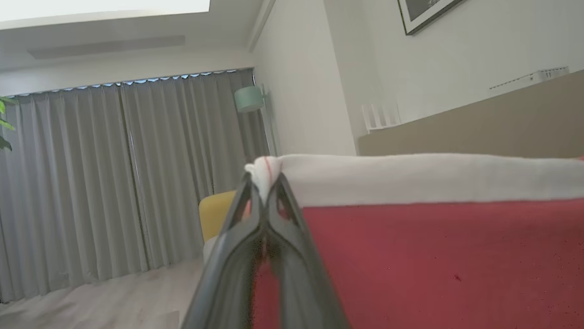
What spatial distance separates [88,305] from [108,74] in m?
2.345

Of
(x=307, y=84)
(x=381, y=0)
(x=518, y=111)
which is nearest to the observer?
(x=518, y=111)

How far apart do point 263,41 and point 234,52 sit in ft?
2.105

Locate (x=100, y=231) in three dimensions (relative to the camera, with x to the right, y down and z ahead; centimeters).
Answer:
(-204.1, 71.3, 318.6)

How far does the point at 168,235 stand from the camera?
3392 millimetres

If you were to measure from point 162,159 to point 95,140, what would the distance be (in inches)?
29.12

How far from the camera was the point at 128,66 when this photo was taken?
131.63 inches

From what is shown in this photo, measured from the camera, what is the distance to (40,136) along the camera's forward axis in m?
3.060

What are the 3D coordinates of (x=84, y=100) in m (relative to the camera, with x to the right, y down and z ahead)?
(-2.278, -0.703, 3.215)

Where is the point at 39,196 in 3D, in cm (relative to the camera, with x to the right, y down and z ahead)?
(-264.0, 34.3, 302.4)

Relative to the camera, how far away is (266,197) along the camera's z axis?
8.7 centimetres

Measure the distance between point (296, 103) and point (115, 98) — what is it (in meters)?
2.106

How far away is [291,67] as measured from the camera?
266.2 cm

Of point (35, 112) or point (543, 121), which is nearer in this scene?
point (543, 121)

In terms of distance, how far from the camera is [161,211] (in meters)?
3.395

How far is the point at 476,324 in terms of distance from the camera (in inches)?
4.44

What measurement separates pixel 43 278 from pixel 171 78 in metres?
2.529

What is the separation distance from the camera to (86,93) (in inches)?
127.03

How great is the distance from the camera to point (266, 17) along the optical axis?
9.774ft

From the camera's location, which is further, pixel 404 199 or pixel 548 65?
pixel 548 65

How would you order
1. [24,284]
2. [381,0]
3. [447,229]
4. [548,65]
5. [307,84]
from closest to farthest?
[447,229] → [548,65] → [381,0] → [307,84] → [24,284]

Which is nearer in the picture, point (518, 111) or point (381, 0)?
point (518, 111)

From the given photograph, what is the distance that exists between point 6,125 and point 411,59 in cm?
339.5
